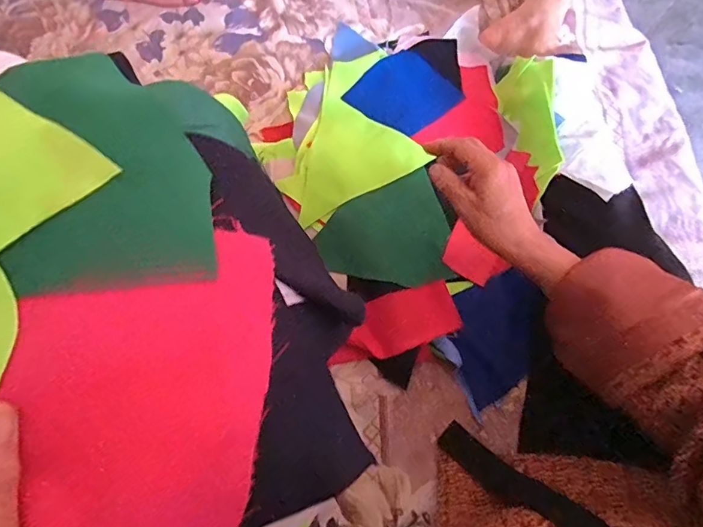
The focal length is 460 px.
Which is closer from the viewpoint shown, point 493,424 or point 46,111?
point 46,111

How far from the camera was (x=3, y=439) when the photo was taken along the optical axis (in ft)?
0.617

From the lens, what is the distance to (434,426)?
50.1cm

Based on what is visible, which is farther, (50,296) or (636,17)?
(636,17)

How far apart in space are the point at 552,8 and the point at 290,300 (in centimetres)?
55.3

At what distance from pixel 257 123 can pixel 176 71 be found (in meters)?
0.150

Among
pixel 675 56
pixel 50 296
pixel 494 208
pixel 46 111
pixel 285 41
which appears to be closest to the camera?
pixel 50 296

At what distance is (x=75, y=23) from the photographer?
2.190 feet

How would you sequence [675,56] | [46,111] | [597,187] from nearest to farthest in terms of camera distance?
[46,111]
[597,187]
[675,56]

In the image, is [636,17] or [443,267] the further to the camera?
[636,17]

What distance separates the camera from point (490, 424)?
1.627 feet

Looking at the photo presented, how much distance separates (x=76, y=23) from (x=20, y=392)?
0.674m

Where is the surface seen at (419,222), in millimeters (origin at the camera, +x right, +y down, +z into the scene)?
(82, -49, 546)

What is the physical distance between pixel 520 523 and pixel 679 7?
1.545 metres

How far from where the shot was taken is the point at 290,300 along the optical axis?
0.854 ft

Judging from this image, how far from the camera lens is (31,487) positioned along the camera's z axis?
0.628 feet

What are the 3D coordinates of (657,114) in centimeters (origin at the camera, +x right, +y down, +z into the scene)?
(41.9, -20.4, 61.6)

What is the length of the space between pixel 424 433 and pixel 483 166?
0.946 ft

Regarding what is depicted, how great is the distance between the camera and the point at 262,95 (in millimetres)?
620

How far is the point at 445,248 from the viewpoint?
1.773 ft

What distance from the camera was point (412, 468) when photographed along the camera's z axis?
48.7cm

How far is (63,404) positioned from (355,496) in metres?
0.363

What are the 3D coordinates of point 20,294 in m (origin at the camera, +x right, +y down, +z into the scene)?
(-0.146, 0.014, 0.206)
